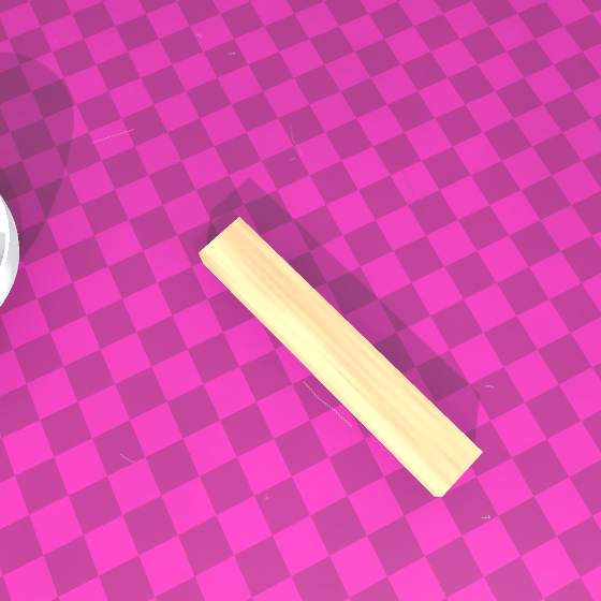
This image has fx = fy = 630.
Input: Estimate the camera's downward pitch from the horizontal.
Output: 74 degrees
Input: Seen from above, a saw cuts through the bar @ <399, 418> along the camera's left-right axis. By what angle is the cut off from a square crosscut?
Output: 44 degrees
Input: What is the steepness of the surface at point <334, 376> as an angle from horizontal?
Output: 0 degrees
